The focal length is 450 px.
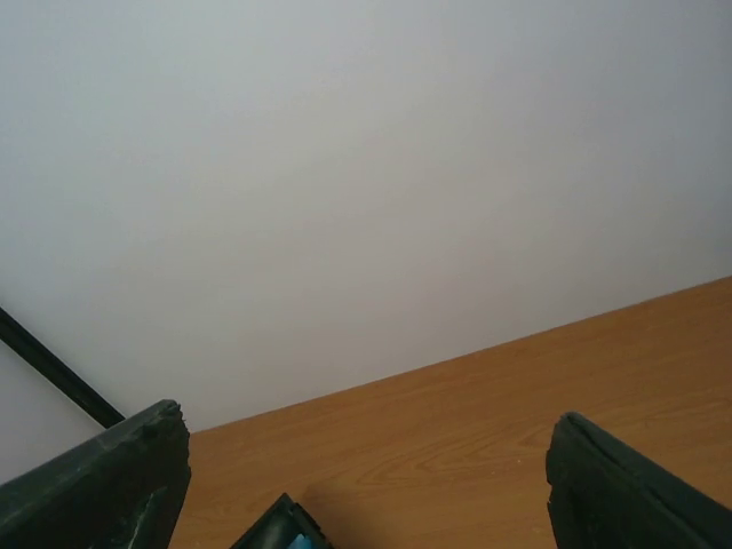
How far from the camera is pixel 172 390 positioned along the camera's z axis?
896 millimetres

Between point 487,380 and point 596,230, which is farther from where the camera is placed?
point 487,380

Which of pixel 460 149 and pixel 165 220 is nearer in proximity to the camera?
pixel 460 149

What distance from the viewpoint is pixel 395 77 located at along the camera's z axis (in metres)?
0.54

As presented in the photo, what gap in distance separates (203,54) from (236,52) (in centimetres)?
4.3

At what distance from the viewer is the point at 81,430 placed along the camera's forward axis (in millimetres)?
892

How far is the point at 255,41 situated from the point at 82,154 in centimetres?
31.5

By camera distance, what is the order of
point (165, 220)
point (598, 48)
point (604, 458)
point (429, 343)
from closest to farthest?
point (604, 458) < point (598, 48) < point (165, 220) < point (429, 343)

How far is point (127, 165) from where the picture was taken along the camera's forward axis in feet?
2.10

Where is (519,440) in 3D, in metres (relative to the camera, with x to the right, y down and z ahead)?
(0.198, 0.216, 0.572)

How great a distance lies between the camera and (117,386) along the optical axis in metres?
0.92

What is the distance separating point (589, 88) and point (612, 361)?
353 mm

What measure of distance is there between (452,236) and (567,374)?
251 millimetres

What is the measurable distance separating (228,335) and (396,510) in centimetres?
41.6

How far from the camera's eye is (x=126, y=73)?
1.867 feet

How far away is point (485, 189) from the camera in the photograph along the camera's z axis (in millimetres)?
605

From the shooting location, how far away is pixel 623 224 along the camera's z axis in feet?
2.00

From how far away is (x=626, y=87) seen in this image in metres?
0.52

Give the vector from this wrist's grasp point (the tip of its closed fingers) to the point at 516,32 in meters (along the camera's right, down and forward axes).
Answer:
(0.168, -0.302, 0.403)

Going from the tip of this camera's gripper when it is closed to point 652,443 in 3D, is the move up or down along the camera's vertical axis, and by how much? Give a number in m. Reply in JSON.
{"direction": "down", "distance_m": 0.158}

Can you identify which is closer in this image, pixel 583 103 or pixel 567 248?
pixel 583 103

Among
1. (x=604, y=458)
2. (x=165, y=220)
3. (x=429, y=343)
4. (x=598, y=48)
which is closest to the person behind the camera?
(x=604, y=458)

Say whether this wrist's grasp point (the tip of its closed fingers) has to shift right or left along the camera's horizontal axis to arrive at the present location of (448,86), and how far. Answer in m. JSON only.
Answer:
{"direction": "right", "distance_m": 0.099}

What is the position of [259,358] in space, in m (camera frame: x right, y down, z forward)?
(-0.197, 0.160, 0.830)

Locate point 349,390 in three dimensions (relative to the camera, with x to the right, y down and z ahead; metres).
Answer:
(-0.029, 0.215, 0.815)

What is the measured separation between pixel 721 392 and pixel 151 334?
2.832ft

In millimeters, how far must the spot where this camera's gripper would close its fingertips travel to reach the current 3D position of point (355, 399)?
716
